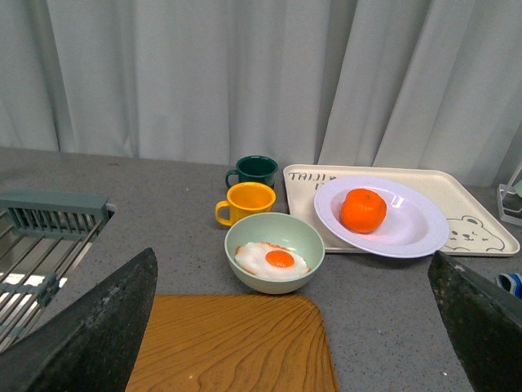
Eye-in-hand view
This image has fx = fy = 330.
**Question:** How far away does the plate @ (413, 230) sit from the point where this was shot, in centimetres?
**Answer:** about 56.8 centimetres

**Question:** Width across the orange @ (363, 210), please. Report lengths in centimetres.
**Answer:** about 6.9 centimetres

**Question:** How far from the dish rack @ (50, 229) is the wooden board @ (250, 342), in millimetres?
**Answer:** about 482 millimetres

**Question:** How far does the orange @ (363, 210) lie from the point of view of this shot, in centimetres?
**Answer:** about 52.2 centimetres

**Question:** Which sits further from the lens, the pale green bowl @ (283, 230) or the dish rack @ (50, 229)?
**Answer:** the dish rack

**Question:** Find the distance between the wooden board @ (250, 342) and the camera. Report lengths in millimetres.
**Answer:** about 362 millimetres

